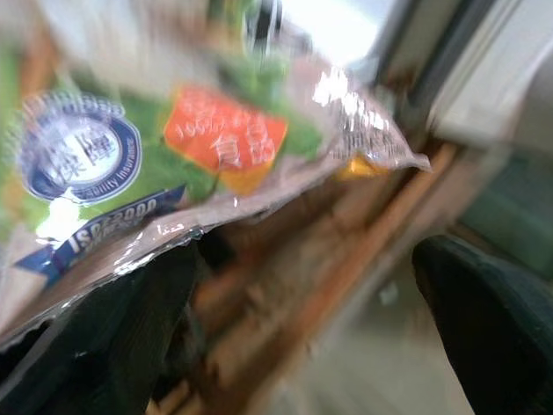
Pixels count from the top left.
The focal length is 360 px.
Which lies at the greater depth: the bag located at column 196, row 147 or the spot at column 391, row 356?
spot at column 391, row 356
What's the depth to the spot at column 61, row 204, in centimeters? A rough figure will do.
7
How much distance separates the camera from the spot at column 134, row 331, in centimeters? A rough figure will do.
7
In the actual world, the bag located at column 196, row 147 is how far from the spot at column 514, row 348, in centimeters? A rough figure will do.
8
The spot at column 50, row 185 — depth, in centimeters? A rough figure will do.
7
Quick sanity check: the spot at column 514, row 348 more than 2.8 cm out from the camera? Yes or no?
yes
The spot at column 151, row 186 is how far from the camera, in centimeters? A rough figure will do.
8
